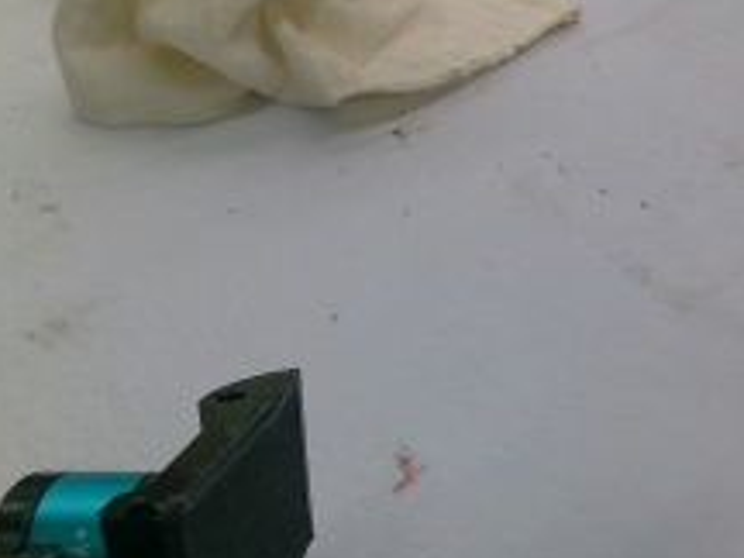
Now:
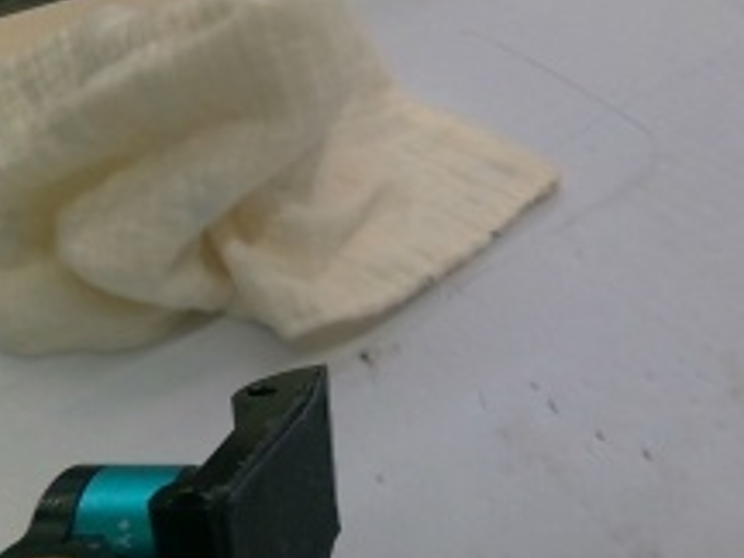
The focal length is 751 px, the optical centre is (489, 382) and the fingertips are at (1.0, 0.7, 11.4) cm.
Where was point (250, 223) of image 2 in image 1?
[300, 10]
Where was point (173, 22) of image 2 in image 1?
out of view
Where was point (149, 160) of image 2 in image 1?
out of view
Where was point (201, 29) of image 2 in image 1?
out of view
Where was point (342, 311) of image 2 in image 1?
[378, 82]
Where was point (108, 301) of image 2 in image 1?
[178, 69]
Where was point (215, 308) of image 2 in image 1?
[270, 91]
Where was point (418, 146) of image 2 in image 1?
out of view
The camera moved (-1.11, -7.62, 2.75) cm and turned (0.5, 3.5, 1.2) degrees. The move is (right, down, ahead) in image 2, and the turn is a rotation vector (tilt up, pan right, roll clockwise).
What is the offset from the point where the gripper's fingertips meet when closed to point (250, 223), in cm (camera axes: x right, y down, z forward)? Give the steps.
In image 1: (300, 10)
Lens distortion: small
With the camera's turn undone = (300, 10) rotated by (-0.5, -3.5, -1.2) degrees = (243, 16)
Disparity in y = 16 − 223 = -207 px
Pixels from centre = 16 − 382 = -366 px
Depth = (focal length × move down − pixels from centre × move ahead) ÷ disparity = (751 × (-7.62) − (-366) × 2.75) ÷ (-207) = (-5722.62 − (-1006.5)) ÷ (-207) = -4716.12 ÷ (-207) = 22.8 cm
Right of the camera = (x − centre x) × depth ÷ focal length = (250 − 489) × 22.8 ÷ 751 = -7.3 cm
Down from the camera = (y − centre y) × depth ÷ focal length = (223 − 382) × 22.8 ÷ 751 = -4.8 cm
Offset = (right, down, depth) − fingertips = (-7.3, -4.8, 22.8) − (1.0, 0.7, 11.4) = (-8.3, -5.5, 11.4) cm
Between the fingers? no
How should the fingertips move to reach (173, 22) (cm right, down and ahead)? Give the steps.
In image 1: out of view, so can't triangulate
Estimated depth ≈ 20.8 cm
Right of the camera = (x − centre x) × depth ÷ focal length = (173 − 489) × 20.8 ÷ 751 = -8.8 cm
Down from the camera = (y − centre y) × depth ÷ focal length = (22 − 382) × 20.8 ÷ 751 = -10.0 cm
Offset = (right, down, depth) − fingertips = (-8.8, -10.0, 20.8) − (1.0, 0.7, 11.4) = (-9.8, -10.7, 9.4) cm
Between the fingers? no
